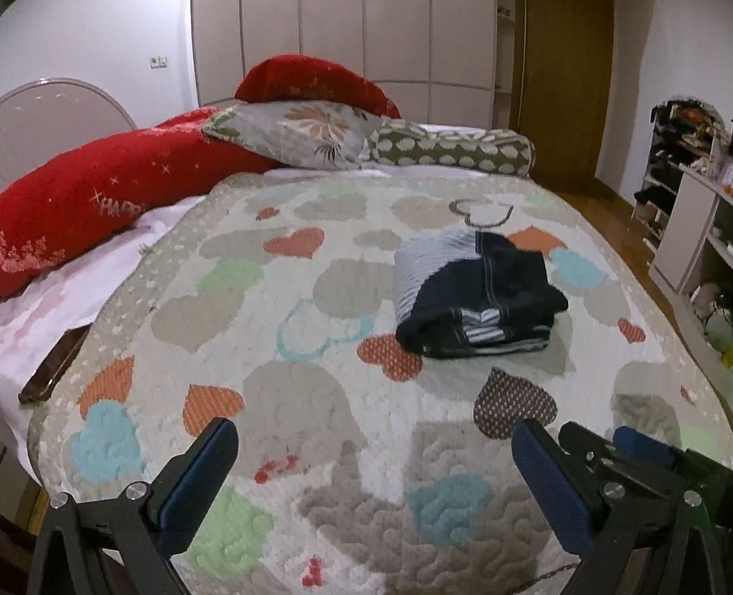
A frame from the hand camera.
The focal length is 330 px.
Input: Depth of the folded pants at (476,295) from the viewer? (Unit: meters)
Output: About 0.288 m
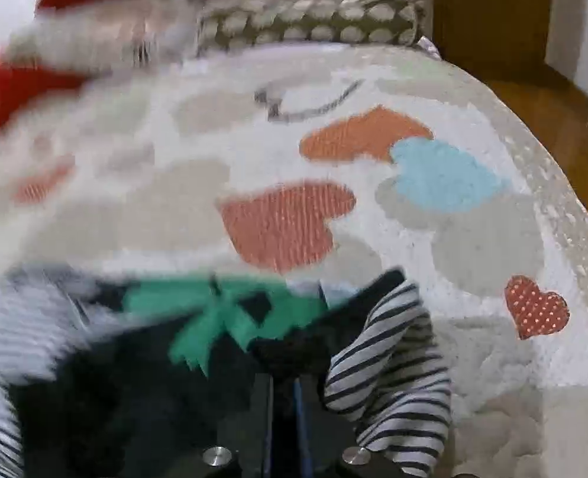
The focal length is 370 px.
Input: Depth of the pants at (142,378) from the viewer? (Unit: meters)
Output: About 0.128 m
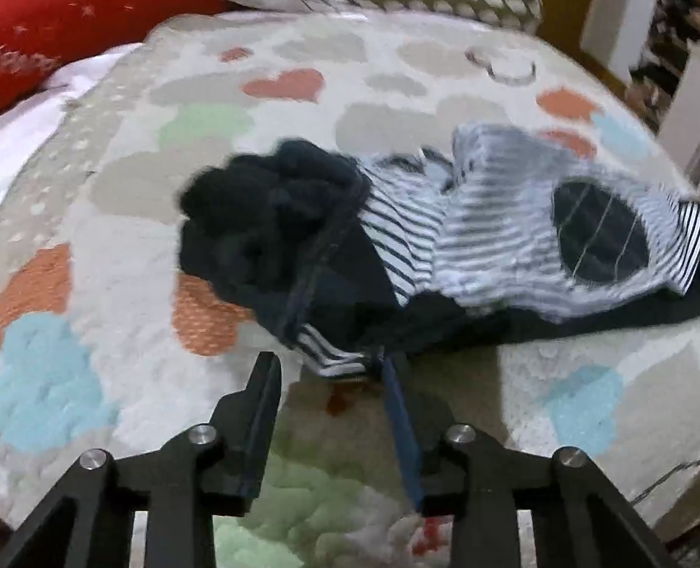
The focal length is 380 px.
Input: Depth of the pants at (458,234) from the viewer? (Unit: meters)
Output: About 0.180 m
